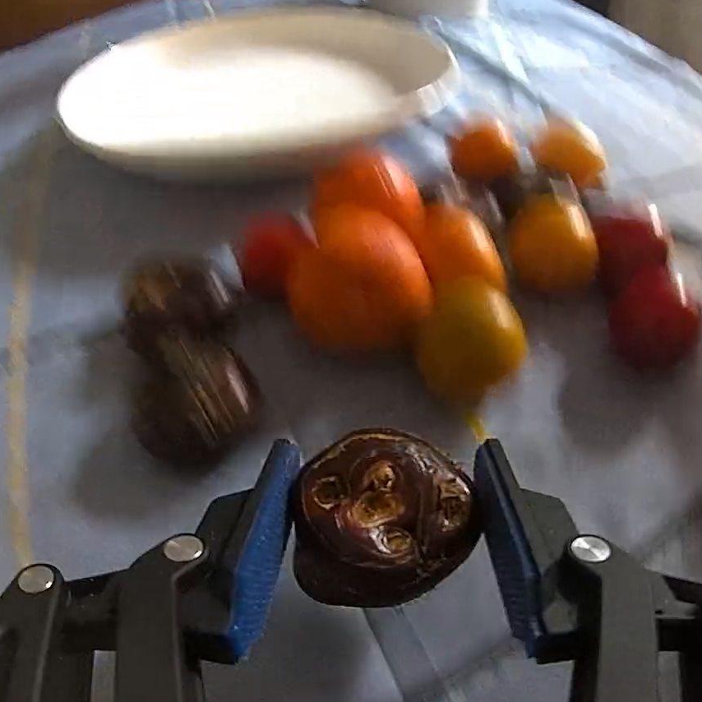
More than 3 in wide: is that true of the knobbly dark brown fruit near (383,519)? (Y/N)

N

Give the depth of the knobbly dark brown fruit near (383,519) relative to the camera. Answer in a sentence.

Along the camera's viewing axis, the knobbly dark brown fruit near (383,519) is 9.7 cm out.

